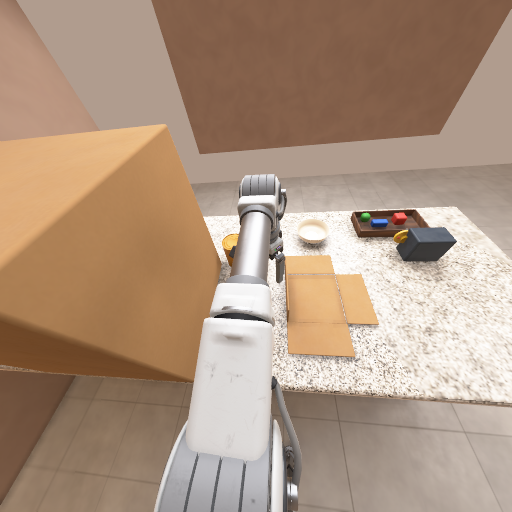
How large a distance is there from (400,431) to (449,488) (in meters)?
0.277

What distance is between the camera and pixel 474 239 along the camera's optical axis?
34.33 inches

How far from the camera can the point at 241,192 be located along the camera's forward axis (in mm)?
304

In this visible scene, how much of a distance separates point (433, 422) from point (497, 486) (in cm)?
32.0

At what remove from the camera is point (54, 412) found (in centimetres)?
145.2

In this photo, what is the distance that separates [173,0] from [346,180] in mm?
3924

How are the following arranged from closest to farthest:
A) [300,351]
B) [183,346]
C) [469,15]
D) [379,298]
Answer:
[183,346]
[300,351]
[379,298]
[469,15]

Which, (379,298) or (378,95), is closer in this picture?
(379,298)

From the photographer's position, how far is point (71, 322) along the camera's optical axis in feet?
0.821

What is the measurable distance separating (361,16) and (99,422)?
5918 millimetres

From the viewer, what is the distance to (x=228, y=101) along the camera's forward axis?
12.380 ft

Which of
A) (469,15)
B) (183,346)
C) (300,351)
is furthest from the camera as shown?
(469,15)

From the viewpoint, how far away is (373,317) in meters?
0.679

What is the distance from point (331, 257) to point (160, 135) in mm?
801

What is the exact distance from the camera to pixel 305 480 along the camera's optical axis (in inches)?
43.58

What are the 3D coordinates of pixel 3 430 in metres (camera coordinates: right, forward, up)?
(-1.625, 1.183, -1.123)

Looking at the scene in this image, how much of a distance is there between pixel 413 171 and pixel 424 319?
11.933 ft

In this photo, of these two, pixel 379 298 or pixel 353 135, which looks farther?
pixel 353 135

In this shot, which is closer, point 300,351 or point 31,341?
point 31,341

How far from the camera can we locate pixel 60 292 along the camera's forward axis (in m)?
0.238

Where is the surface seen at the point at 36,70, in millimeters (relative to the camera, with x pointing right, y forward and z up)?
(-1636, 1371, 1383)

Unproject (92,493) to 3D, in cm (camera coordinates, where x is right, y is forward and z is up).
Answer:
(-103.1, 116.0, -149.8)

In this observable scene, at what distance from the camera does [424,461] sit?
110.8 centimetres
